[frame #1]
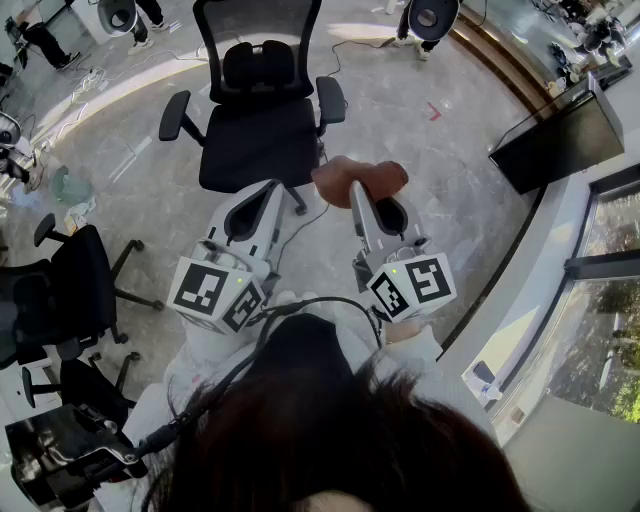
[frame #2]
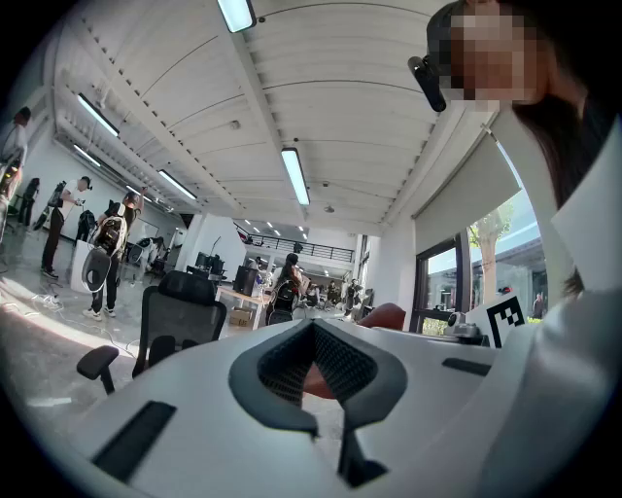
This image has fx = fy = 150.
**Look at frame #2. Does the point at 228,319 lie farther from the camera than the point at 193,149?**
yes

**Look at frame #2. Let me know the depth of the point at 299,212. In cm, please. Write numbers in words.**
three hundred fifty-three centimetres

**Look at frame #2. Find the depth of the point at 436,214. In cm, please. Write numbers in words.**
one hundred seventy centimetres

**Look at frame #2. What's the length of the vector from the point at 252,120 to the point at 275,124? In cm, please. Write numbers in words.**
thirty-four centimetres

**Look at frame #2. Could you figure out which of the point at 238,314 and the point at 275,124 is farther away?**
the point at 238,314

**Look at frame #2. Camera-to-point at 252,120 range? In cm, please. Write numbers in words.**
one hundred fifty-three centimetres

